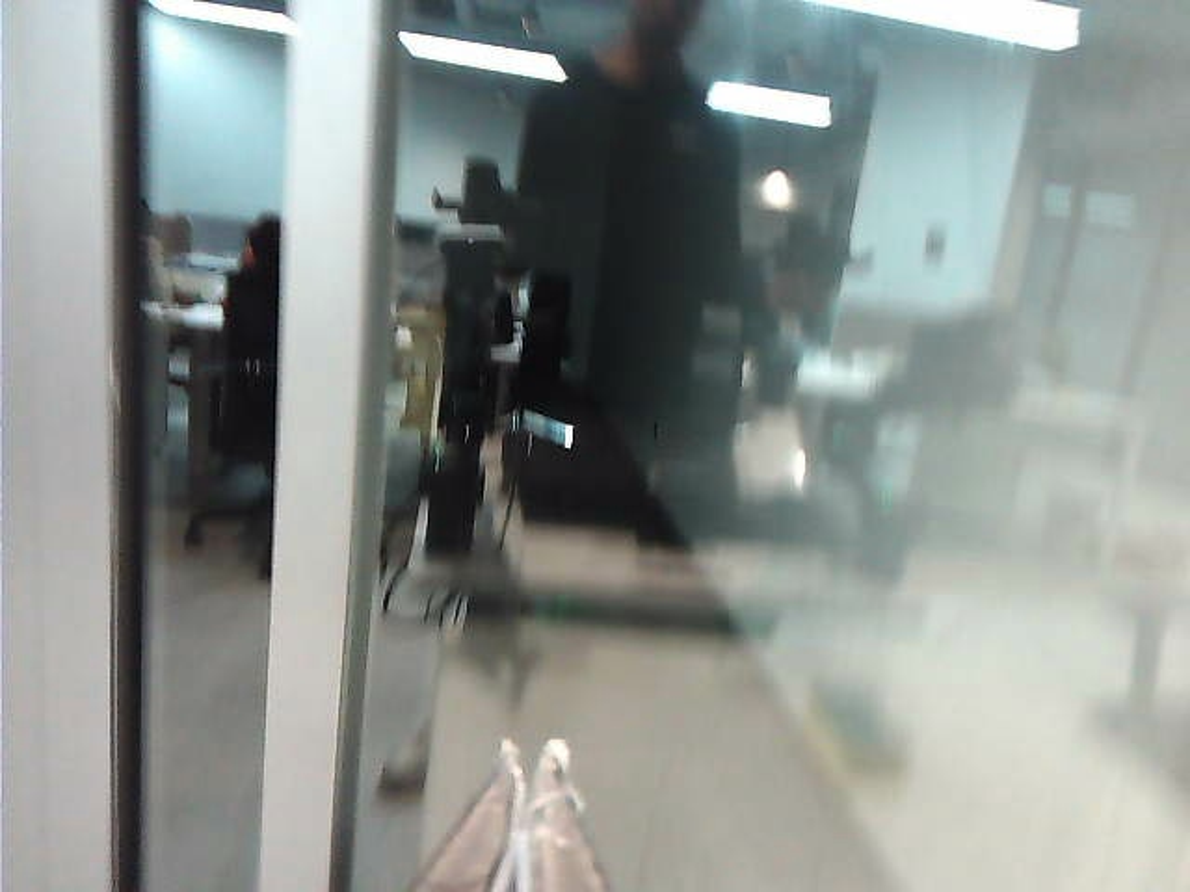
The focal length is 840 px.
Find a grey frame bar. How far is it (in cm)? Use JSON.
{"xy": [326, 448], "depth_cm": 39.8}
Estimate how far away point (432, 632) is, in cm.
96.3
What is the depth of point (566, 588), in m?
1.069
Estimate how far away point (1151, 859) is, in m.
0.631
